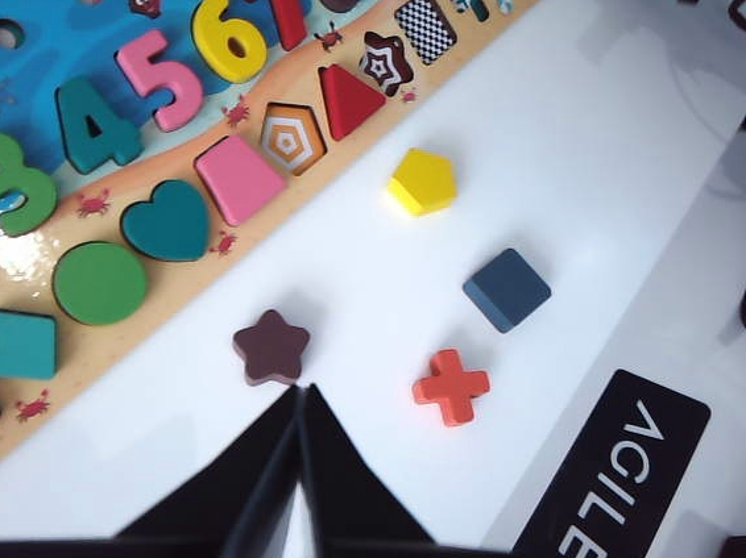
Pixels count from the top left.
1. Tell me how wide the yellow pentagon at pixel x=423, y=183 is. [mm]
Approximately 34 millimeters.
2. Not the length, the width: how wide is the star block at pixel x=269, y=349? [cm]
Around 3.3 centimeters, I'd say.
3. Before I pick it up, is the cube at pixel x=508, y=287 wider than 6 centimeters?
No.
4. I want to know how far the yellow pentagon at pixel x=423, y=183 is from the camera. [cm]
Looks like 30.6 centimeters.
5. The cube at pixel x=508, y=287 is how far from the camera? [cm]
The depth is 29.5 centimeters.
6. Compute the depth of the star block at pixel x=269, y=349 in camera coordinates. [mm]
It's about 268 millimeters away.
